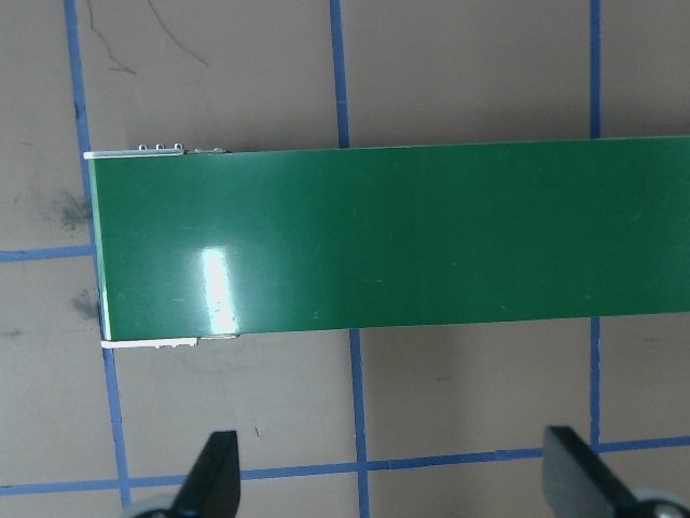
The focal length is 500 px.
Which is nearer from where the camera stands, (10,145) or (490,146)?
(490,146)

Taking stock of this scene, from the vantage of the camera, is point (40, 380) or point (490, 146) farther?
point (40, 380)

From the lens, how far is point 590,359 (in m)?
0.502

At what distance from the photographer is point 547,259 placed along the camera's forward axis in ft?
1.379

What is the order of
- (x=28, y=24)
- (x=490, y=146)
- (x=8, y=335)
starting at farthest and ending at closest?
(x=8, y=335) → (x=28, y=24) → (x=490, y=146)

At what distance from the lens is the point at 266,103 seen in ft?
1.533

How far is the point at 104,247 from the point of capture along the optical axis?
1.335ft

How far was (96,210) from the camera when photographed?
0.405m

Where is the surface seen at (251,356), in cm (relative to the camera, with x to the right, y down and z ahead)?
(-9.8, 9.9, 49.2)

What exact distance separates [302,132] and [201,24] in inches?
5.27

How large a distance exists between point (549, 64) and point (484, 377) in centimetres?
30.9

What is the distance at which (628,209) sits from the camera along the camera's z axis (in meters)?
0.419

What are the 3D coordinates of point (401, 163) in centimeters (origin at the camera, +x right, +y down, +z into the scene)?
(4.1, -7.6, 40.8)

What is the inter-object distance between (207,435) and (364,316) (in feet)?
0.712

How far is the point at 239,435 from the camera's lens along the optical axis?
50.0 cm

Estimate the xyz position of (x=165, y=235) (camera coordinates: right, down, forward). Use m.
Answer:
(-0.152, -0.017, 0.408)

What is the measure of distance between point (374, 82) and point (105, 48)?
0.251 metres

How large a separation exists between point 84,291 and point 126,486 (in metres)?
0.201

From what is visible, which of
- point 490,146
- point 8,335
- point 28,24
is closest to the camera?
point 490,146

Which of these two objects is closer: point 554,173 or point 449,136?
point 554,173

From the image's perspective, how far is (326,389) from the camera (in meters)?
0.498

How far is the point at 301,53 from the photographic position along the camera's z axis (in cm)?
46.3

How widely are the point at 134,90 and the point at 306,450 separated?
38.6cm
